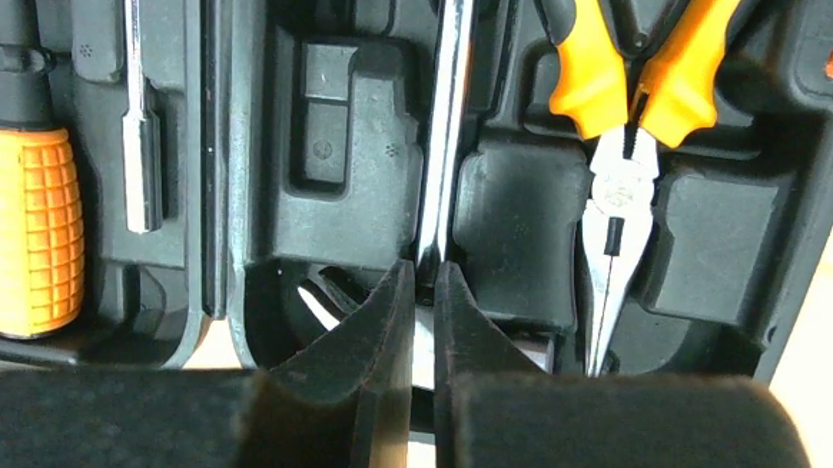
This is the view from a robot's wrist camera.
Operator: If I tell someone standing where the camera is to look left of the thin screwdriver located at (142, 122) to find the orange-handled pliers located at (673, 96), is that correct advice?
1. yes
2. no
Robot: 2. no
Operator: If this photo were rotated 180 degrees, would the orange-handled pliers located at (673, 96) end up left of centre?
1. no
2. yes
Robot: 2. yes
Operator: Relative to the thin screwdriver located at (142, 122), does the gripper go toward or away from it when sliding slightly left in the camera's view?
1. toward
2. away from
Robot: 1. toward
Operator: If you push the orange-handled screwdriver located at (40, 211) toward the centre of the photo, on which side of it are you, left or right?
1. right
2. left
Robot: 2. left
